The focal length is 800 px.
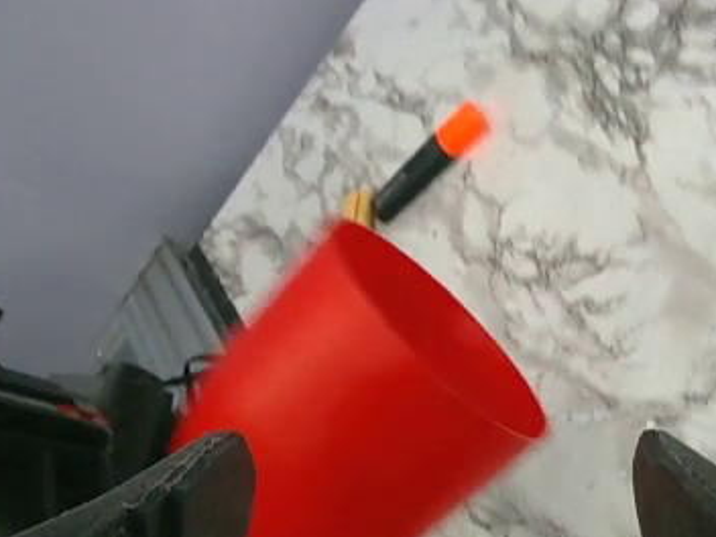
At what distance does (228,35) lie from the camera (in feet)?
2.476

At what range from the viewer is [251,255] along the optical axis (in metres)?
0.718

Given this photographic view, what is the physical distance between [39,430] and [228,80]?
1.724 feet

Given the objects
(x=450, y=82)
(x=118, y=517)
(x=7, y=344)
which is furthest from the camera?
(x=7, y=344)

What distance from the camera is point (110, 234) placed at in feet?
2.656

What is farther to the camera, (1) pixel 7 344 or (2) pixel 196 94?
(1) pixel 7 344

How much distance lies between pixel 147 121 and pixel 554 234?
1.423 feet

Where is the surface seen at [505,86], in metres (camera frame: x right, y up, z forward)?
(0.104, 0.126, 0.561)

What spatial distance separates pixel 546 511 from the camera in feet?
1.352

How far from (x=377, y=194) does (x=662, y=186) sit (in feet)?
0.737

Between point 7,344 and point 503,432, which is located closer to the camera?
point 503,432

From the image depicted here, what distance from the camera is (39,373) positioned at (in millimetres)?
853

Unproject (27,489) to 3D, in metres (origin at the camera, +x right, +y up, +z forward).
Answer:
(-0.116, -0.079, 0.294)

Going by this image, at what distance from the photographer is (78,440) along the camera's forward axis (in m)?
0.313

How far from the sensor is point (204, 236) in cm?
78.8

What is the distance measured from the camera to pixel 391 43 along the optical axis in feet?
2.234

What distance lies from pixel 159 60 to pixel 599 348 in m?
0.492

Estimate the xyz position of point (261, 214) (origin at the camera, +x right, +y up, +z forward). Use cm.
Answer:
(-8.2, 4.6, 72.8)

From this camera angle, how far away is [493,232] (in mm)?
517

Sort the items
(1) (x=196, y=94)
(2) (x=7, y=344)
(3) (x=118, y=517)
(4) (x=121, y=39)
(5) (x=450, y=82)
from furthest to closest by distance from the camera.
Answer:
1. (2) (x=7, y=344)
2. (1) (x=196, y=94)
3. (4) (x=121, y=39)
4. (5) (x=450, y=82)
5. (3) (x=118, y=517)

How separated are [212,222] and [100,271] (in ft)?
0.425

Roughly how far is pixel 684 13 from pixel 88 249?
1.899ft

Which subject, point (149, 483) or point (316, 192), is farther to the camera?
point (316, 192)
